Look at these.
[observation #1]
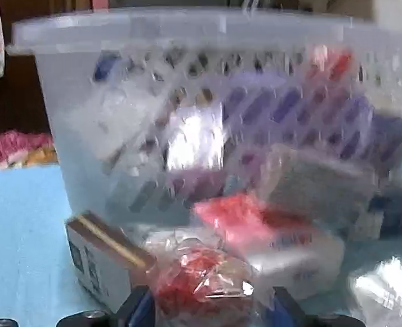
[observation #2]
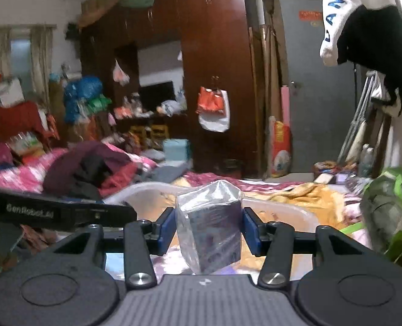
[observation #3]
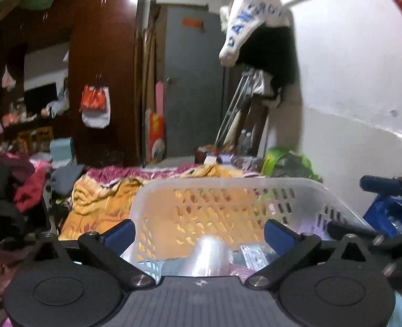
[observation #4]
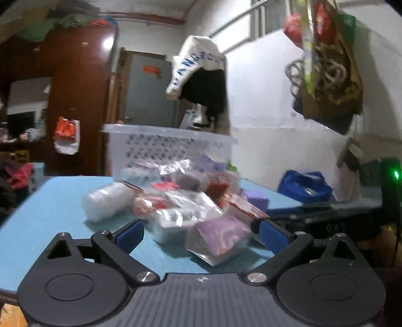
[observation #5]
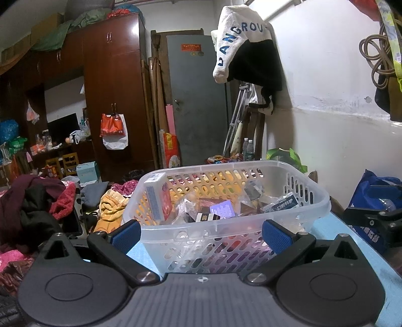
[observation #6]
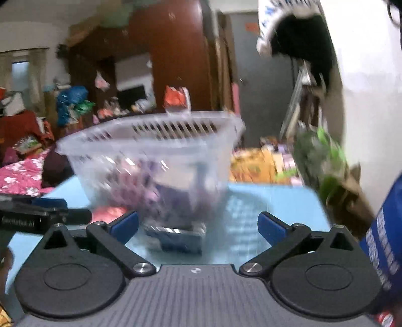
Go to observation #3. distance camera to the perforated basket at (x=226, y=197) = 27.1 cm.
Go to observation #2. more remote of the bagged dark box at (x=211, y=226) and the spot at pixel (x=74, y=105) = The spot at pixel (x=74, y=105).
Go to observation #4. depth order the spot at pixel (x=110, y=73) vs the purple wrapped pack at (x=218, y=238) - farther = The spot at pixel (x=110, y=73).
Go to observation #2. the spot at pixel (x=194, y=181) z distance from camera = 123.6 cm.
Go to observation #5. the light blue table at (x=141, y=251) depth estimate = 32.0 cm.
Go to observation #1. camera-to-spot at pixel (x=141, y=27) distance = 19.3 cm.
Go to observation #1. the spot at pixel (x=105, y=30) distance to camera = 19.3 cm.
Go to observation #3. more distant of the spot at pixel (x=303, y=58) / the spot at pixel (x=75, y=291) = The spot at pixel (x=303, y=58).
